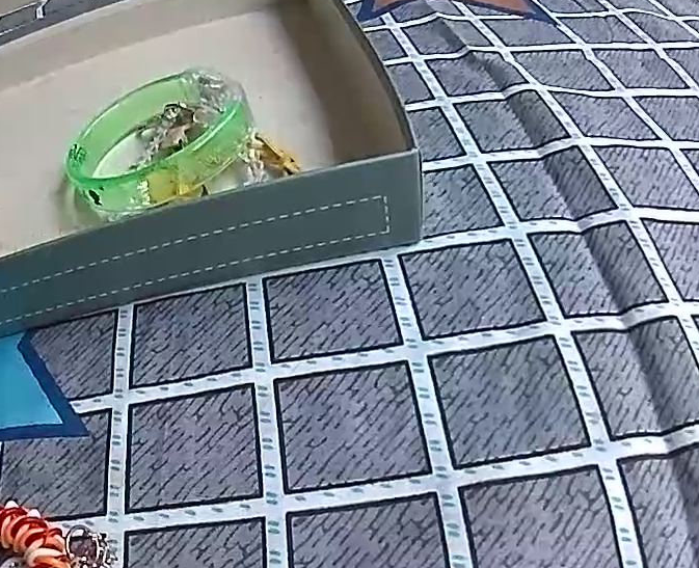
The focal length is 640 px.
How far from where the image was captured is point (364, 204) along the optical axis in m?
0.190

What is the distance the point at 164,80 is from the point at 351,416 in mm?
167

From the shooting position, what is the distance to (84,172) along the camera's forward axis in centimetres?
23.7

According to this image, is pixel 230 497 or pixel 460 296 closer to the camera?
pixel 230 497

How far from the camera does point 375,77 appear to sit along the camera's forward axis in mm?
227

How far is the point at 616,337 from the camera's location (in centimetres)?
17.9

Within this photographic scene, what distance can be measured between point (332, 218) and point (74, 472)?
0.107 meters

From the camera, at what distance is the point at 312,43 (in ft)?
0.998

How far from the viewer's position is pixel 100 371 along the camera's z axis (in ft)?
0.610

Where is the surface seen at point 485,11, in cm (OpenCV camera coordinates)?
(8.0, -14.8, 32.0)

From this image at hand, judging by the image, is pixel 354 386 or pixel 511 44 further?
pixel 511 44

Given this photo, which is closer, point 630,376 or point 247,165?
point 630,376

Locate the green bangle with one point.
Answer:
[160,139]

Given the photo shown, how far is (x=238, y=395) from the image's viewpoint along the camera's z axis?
17.5cm

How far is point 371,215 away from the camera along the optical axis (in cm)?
19.4

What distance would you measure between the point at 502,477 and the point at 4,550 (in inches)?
5.30

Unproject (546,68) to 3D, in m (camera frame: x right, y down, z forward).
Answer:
(0.095, -0.103, 0.278)

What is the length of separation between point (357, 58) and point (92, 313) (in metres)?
0.144
